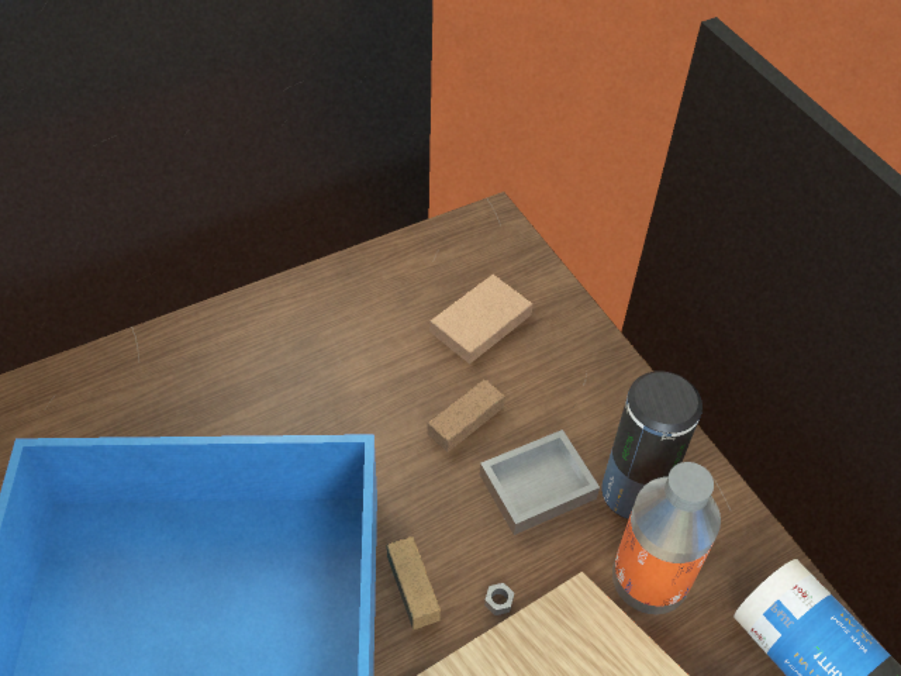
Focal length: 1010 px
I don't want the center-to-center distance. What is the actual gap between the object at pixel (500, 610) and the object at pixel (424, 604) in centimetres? 3.5 cm.
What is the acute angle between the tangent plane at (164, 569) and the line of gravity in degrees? 90 degrees.
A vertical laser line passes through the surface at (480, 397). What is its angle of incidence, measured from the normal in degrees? 0 degrees.
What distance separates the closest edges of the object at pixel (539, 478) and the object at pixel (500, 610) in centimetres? 4.5 cm.
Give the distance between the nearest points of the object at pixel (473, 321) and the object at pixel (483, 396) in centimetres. 3.0 cm.
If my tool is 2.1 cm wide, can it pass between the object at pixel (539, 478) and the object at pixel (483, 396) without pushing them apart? Yes.
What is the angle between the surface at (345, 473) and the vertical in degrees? 0 degrees.
